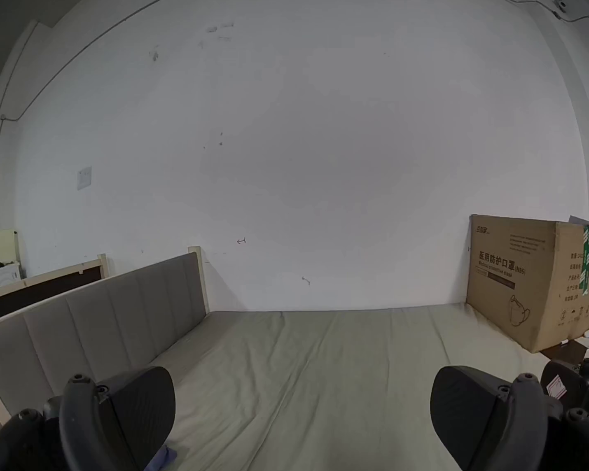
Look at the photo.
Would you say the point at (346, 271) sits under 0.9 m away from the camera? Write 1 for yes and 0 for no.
0
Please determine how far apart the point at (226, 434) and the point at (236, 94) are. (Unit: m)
1.484
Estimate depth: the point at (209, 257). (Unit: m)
1.254
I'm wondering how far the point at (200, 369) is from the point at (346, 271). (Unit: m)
0.818
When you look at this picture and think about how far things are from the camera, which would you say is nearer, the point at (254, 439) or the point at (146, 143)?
point at (254, 439)
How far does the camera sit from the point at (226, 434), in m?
0.402
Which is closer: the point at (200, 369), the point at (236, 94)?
point at (200, 369)
